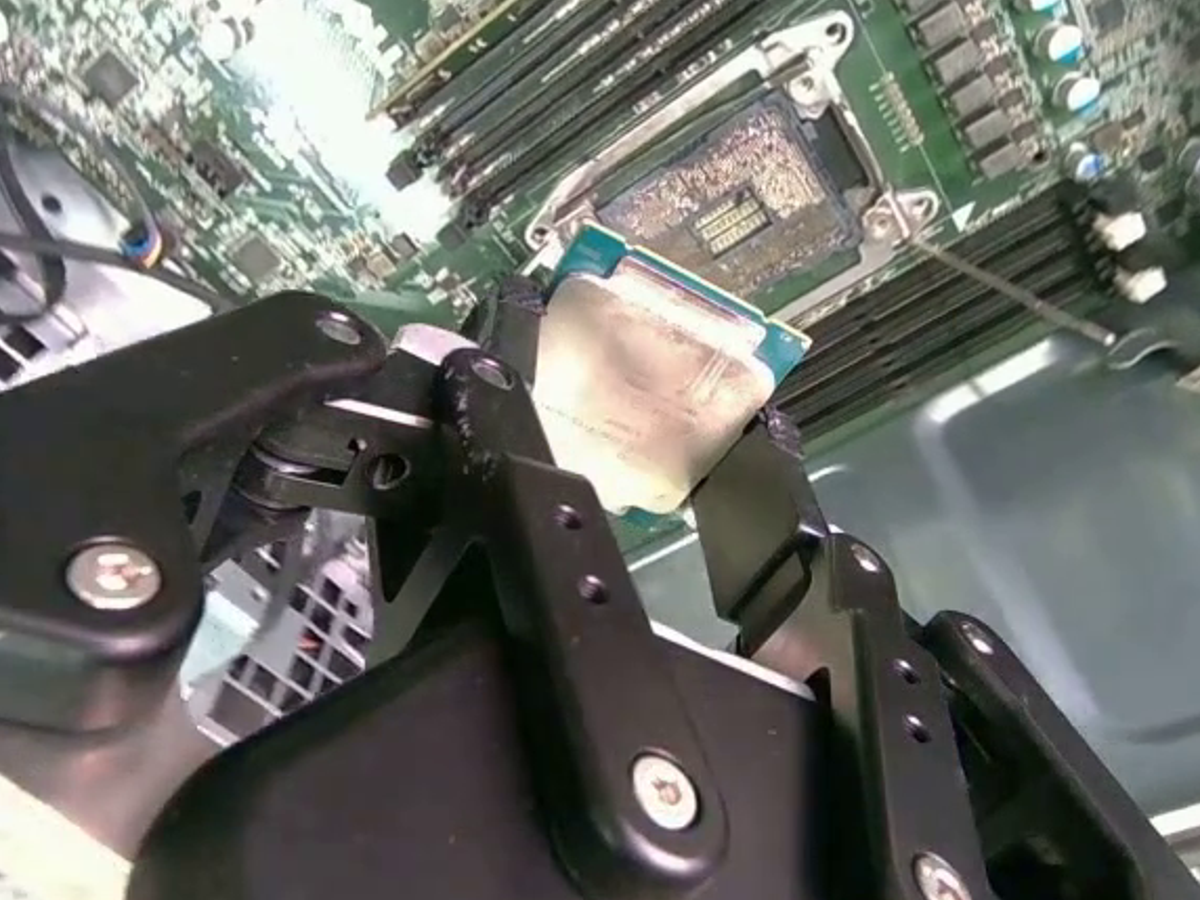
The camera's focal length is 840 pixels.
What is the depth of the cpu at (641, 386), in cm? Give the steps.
Actual size ≈ 4.0 cm
Opposite edges: (540, 331), (735, 437)
Apparent size = √((735 − 540)² + (437 − 331)²) = 222 px
Depth = focal length × actual size ÷ apparent size = 840 × 4.0 ÷ 222 = 15.1 cm
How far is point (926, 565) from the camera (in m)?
0.233
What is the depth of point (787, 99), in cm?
21.6
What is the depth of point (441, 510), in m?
0.109
